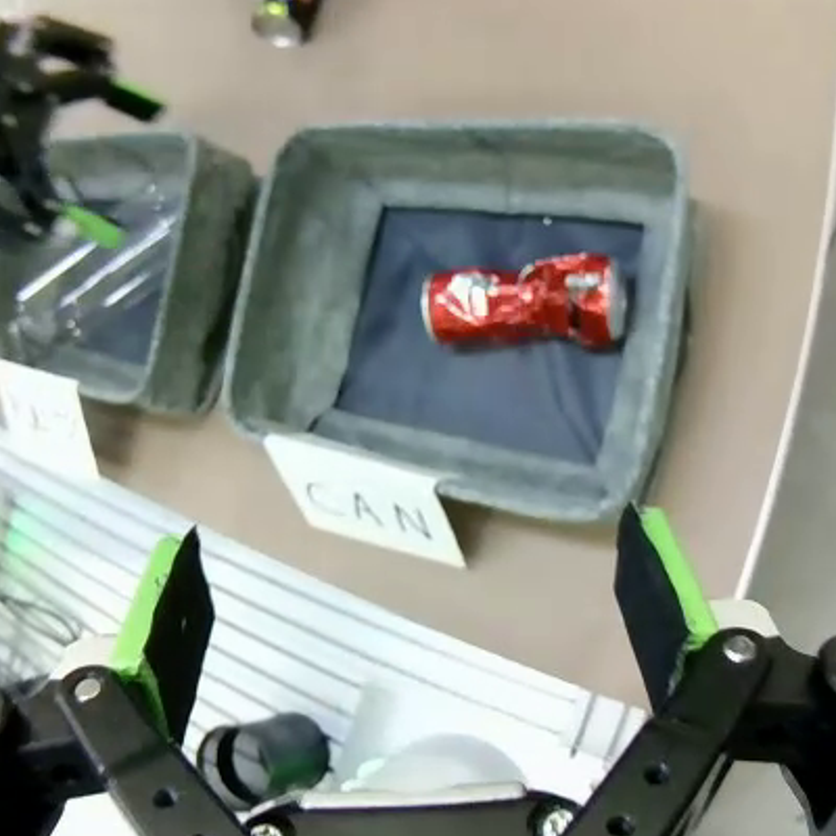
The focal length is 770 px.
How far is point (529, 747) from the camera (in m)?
0.571
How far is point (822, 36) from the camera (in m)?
0.465
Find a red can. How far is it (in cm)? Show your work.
Position in the image: (567, 295)
Edges: (423, 300), (625, 300)
Span in pixels = 625 - 423 = 202 px
Physical span: about 13.0 cm
Distance = focal length * physical span / span in pixels = 770 * 13.0 / 202 = 49.6 cm
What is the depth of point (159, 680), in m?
0.111
